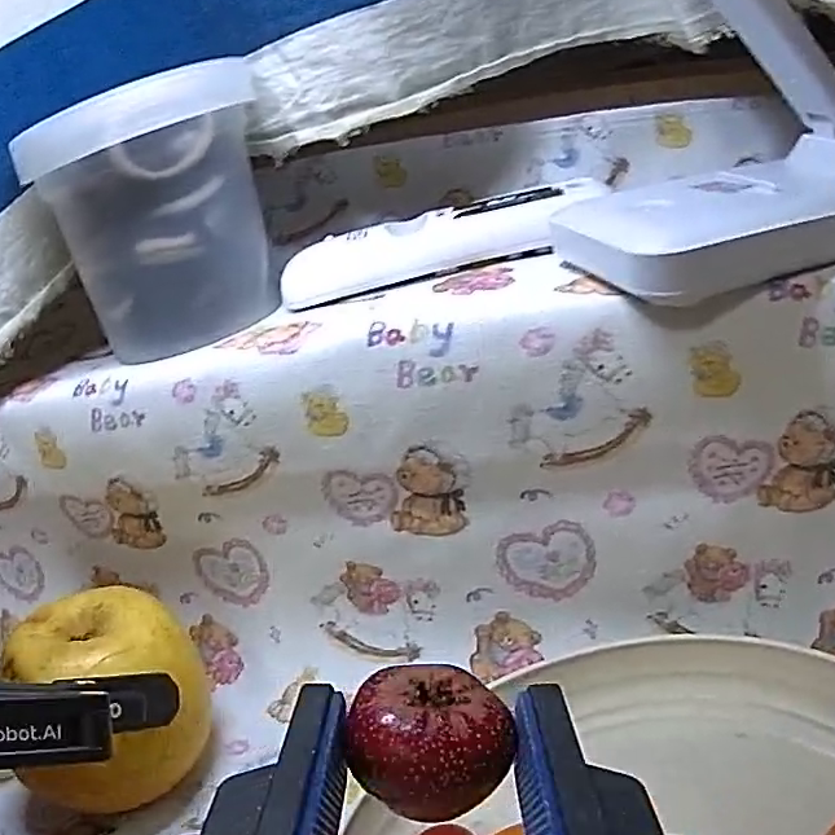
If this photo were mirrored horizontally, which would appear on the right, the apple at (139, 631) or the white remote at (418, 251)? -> the apple
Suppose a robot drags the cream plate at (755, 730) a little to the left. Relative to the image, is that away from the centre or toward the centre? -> toward the centre
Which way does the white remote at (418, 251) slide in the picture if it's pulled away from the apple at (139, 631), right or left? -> right
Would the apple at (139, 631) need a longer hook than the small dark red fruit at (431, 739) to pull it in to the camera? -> yes
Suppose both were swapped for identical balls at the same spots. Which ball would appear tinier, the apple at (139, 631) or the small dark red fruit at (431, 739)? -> the apple
